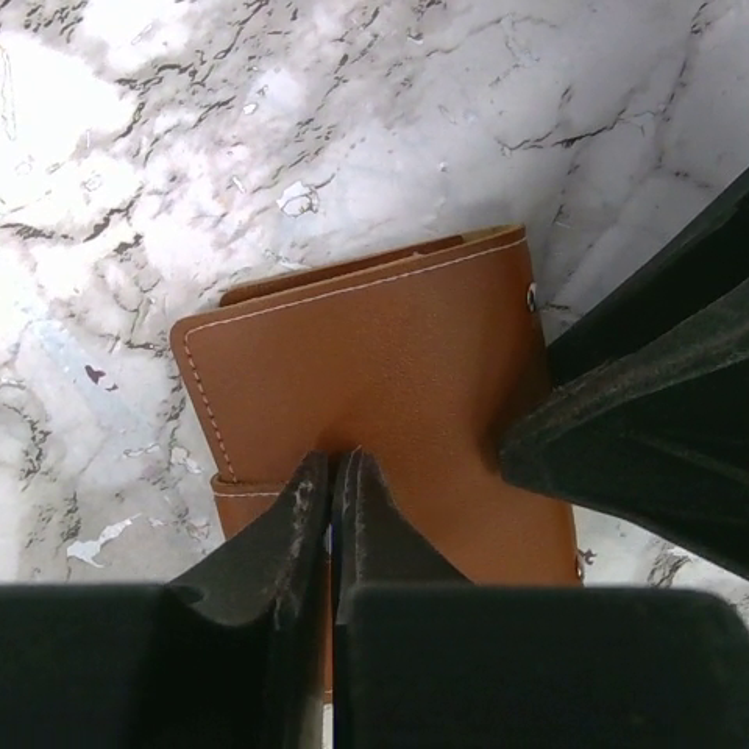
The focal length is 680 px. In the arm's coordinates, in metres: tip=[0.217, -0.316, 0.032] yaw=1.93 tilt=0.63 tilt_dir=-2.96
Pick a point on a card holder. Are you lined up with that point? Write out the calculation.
Card holder: pixel (394, 358)
Spot straight below the gripper: (334, 437)
Gap right in the picture ≈ 0.011 m
Gap up in the picture ≈ 0.025 m
Picture right, in the arm's axes = (cos(yaw), sin(yaw)) = (cos(1.93), sin(1.93)) = (-0.352, 0.936)
Picture up, in the arm's axes = (-sin(yaw), cos(yaw)) = (-0.936, -0.352)
Move = gap right · picture right + gap up · picture up = 0.011 · (-0.352, 0.936) + 0.025 · (-0.936, -0.352) = (-0.027, 0.001) m
Target = tip + move = (0.217, -0.316) + (-0.027, 0.001) = (0.190, -0.315) m
Distance to move = √((-0.027)² + 0.001²) = 0.027 m
Lined up (within 0.02 m)? 0.027 ≥ 0.02, so no
